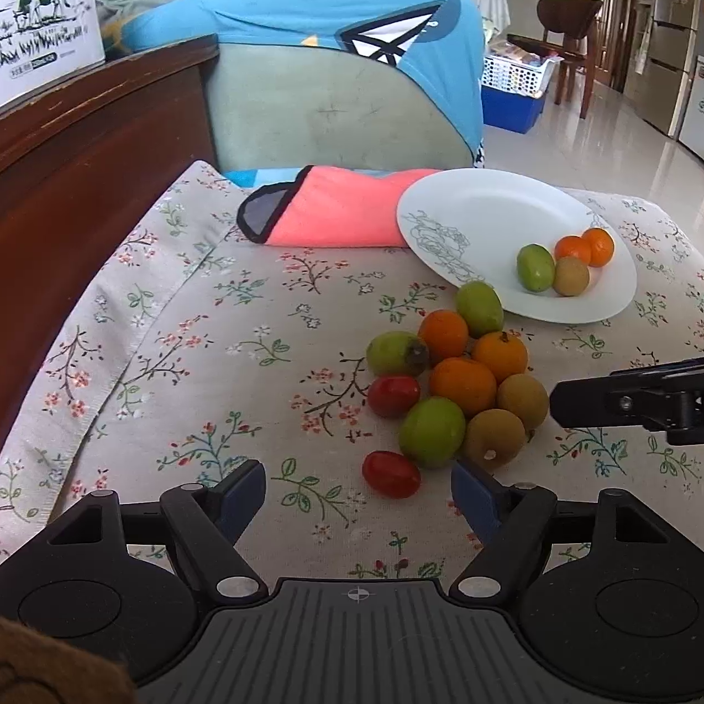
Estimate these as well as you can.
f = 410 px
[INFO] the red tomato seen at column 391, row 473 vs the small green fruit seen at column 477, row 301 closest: the red tomato
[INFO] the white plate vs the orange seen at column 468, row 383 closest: the orange
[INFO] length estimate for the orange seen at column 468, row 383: 0.036 meters
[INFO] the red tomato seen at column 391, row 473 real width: 0.027 meters
